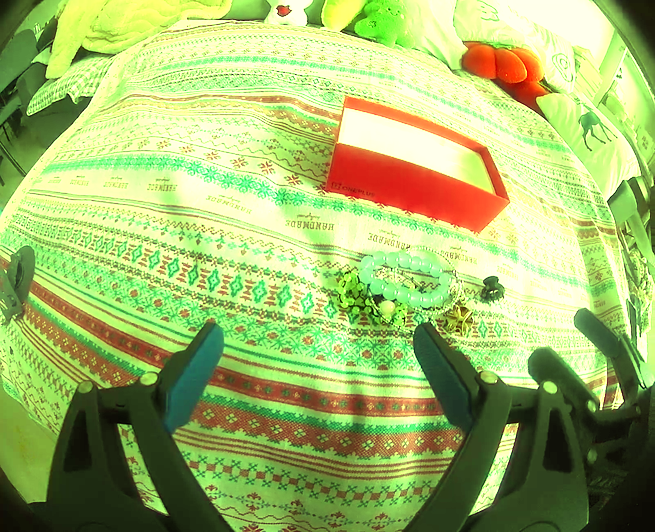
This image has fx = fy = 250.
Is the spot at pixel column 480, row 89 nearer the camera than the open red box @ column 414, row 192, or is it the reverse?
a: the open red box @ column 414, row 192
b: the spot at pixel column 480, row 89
a

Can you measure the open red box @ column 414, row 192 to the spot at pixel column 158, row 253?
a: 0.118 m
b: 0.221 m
b

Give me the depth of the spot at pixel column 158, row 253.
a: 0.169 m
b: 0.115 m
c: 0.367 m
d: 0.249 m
a

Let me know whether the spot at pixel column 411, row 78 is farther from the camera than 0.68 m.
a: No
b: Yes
a

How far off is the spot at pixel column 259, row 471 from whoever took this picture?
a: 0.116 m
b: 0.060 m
a

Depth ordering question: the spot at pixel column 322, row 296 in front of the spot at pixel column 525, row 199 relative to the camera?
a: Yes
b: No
a

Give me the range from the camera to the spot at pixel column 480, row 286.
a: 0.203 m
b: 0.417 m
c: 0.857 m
a

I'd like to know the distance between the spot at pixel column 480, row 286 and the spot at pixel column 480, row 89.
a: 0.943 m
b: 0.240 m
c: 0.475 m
c

